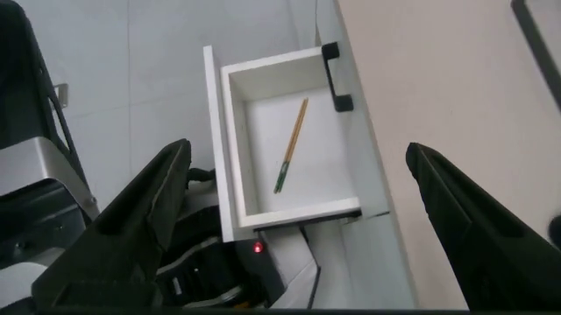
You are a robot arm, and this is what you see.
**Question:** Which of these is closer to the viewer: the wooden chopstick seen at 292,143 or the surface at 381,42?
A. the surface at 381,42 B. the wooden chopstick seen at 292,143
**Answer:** A

